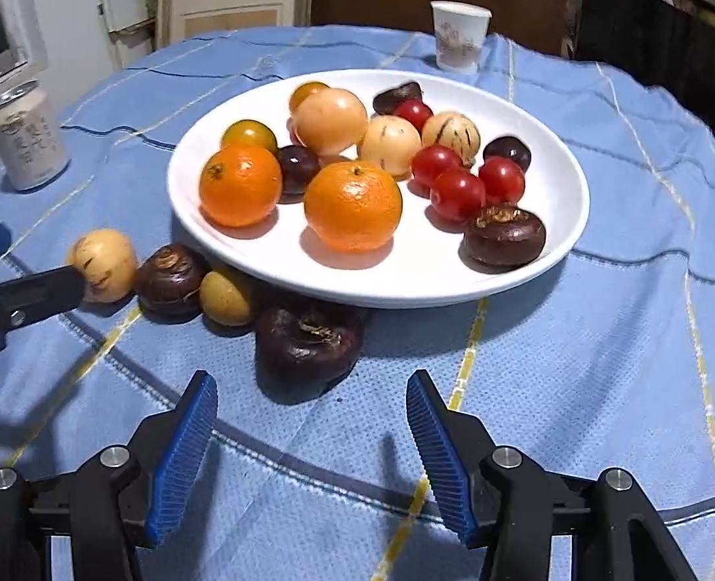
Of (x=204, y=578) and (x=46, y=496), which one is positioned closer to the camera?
(x=46, y=496)

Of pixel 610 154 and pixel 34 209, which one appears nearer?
pixel 34 209

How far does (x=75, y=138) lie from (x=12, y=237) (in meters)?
0.161

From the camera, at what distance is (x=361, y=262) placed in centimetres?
20.0

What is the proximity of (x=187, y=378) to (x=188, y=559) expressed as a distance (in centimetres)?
8.0

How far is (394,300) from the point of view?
0.150 m

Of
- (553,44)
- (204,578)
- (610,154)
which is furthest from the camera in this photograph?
(553,44)

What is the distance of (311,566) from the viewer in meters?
0.115

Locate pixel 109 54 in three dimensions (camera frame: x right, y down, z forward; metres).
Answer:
(-0.908, -0.893, 1.114)

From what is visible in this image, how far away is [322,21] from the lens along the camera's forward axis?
1.144 m

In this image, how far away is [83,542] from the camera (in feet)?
0.144

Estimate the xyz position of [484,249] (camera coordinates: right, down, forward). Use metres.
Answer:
(0.061, -0.019, 0.187)

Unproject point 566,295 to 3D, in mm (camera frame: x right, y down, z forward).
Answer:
(115, 3, 200)

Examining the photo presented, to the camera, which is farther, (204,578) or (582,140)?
(582,140)

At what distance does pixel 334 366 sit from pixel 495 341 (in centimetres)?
7.9

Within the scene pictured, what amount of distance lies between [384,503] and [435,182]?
16.2 centimetres

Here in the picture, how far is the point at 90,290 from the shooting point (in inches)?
6.67

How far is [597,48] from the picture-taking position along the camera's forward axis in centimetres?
89.4

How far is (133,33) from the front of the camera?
3.833 feet

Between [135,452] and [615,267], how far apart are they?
256 mm

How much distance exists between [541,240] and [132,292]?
8.33 inches

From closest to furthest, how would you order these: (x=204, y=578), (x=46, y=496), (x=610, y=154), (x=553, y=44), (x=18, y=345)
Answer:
1. (x=46, y=496)
2. (x=204, y=578)
3. (x=18, y=345)
4. (x=610, y=154)
5. (x=553, y=44)

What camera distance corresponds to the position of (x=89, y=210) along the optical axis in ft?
0.774
